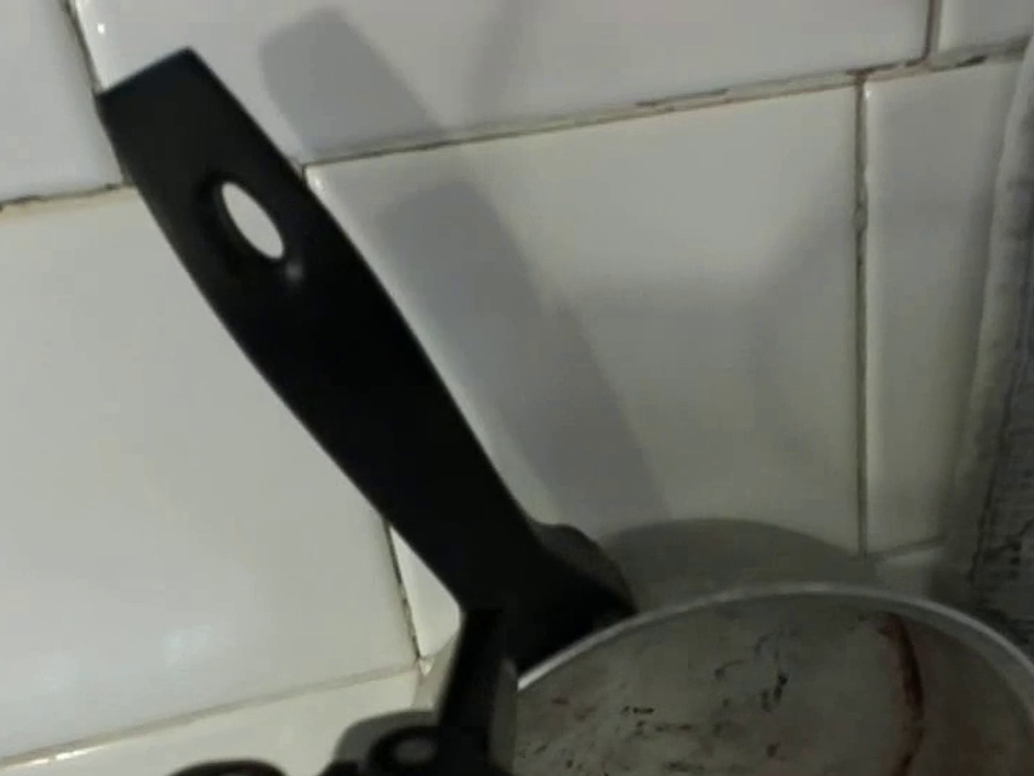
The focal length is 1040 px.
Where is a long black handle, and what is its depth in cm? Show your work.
Location: (304, 307)
Opposite edges: (124, 81), (573, 639)
Size in the image = √((573 − 124)² + (639 − 81)²) = 716 px
True size ≈ 11.1 cm
Distance from the camera = focal length × true size ÷ size in the image = 1040 × 11.1 ÷ 716 = 16.1 cm
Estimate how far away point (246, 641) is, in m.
0.231
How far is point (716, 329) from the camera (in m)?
0.223
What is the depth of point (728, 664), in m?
0.254
